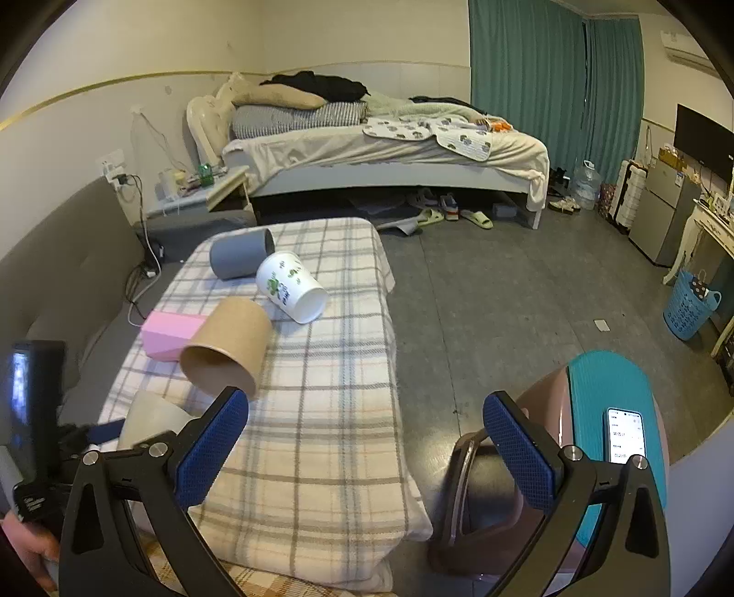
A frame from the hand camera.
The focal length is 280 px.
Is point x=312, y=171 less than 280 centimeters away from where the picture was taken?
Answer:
yes
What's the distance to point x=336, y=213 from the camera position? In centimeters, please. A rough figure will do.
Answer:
175 centimeters
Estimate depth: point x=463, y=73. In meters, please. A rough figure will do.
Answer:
2.00 meters
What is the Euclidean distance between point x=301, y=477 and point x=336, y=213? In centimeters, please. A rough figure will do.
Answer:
172 centimeters
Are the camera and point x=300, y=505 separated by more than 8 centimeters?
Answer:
yes
